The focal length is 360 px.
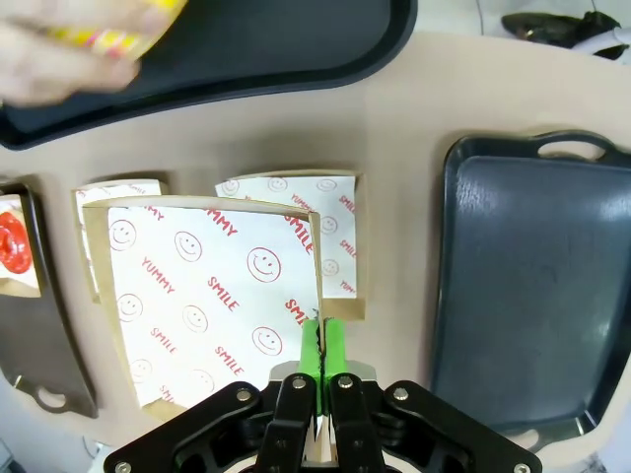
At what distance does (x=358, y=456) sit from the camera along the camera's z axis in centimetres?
7.1

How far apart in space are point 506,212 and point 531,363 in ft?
0.633

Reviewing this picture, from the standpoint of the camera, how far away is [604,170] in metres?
0.288

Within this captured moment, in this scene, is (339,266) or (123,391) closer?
(339,266)

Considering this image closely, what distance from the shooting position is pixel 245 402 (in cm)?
9.4

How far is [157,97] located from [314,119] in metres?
0.167

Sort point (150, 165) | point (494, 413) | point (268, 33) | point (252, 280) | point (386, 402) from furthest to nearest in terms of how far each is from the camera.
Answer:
point (494, 413) → point (150, 165) → point (268, 33) → point (252, 280) → point (386, 402)

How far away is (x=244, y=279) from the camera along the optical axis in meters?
0.156

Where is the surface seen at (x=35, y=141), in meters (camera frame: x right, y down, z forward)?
(-0.364, -0.134, 0.346)

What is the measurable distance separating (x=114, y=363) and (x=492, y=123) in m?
0.559

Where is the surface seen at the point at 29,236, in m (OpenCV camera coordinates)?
(-0.372, -0.011, 0.357)

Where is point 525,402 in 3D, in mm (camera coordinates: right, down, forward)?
(272, 205, 376)

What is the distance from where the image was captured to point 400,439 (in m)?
0.092

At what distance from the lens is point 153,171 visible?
1.151 feet

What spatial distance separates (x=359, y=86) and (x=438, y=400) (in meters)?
0.286

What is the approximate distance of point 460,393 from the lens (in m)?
0.378

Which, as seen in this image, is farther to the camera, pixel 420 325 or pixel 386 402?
pixel 420 325

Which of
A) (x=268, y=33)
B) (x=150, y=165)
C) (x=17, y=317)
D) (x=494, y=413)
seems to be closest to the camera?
(x=268, y=33)

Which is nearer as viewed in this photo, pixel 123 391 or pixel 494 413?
pixel 494 413

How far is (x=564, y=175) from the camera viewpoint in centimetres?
29.7

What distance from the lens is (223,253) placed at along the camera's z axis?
0.154 metres

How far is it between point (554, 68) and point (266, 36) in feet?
0.948

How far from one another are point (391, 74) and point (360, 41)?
0.140ft
